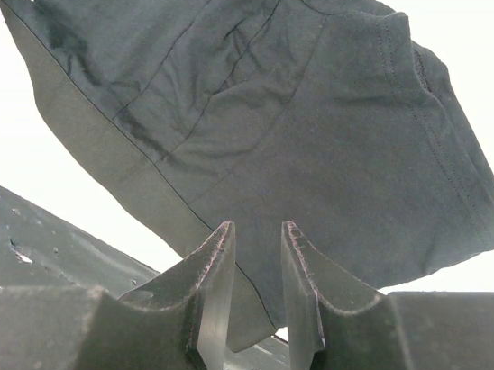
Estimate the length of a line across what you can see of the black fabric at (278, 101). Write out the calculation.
Physical size ≈ 19.1 cm
Edges: (170, 186), (394, 11)
Apparent size = √((394 - 170)² + (186 - 11)²) = 284 px
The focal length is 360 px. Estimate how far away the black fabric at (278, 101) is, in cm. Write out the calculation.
Distance from the camera = focal length · physical size / apparent size = 360 · 19.1 / 284 = 24.2 cm
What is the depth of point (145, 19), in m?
0.246
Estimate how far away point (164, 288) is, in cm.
7.9
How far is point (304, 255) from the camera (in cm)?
10.4
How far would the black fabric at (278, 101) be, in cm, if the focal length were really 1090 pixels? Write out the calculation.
Distance from the camera = focal length · physical size / apparent size = 1090 · 19.1 / 284 = 73.3 cm
